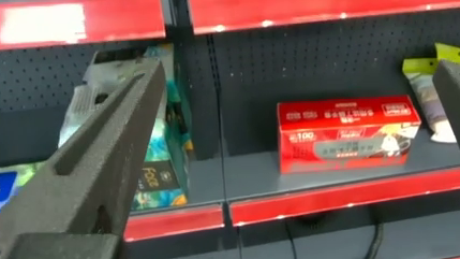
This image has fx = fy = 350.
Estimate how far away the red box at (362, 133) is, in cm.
59.9
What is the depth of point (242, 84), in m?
0.834
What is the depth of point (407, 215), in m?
0.977
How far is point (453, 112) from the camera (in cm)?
11.7
